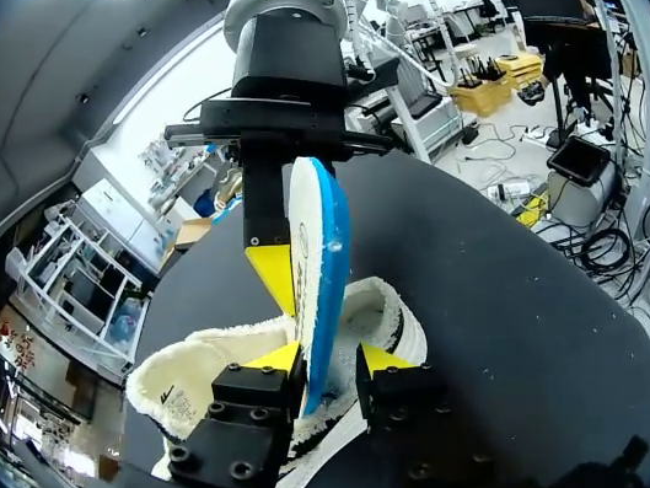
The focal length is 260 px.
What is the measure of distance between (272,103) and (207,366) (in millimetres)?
148

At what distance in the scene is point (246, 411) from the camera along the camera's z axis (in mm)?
67

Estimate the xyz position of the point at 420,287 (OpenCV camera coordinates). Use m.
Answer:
(0.075, 0.034, 0.193)

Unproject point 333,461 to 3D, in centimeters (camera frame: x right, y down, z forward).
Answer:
(0.5, 15.0, 13.2)

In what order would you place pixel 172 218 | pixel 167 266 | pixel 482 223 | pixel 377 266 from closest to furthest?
pixel 482 223
pixel 377 266
pixel 167 266
pixel 172 218

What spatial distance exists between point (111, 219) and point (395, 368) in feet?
14.34

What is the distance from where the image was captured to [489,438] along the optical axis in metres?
0.09

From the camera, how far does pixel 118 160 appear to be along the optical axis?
3.58m

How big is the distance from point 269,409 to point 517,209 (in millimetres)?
1305

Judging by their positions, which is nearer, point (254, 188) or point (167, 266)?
point (254, 188)

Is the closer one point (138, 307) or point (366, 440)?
point (366, 440)

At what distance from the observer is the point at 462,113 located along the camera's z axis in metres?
1.58

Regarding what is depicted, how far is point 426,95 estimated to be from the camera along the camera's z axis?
4.947 feet

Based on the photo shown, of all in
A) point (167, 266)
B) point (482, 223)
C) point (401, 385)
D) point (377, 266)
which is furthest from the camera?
point (167, 266)

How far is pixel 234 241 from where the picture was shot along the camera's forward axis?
0.48 metres

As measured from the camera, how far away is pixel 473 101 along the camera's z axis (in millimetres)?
1536

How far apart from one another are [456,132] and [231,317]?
5.909ft

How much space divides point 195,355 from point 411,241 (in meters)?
0.20

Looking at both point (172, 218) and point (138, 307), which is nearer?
point (138, 307)

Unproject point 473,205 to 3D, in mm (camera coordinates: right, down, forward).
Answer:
(138, -36, 212)

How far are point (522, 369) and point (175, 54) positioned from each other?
4958mm

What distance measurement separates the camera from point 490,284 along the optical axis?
157 millimetres

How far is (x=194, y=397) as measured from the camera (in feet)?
0.37
